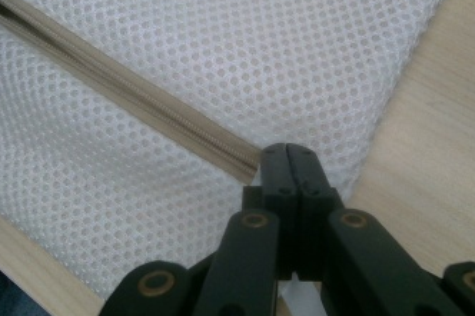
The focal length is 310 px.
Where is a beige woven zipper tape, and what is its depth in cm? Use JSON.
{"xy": [132, 92], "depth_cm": 10.6}
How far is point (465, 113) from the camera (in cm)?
11.2
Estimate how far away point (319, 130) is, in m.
0.095
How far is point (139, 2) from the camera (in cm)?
11.3
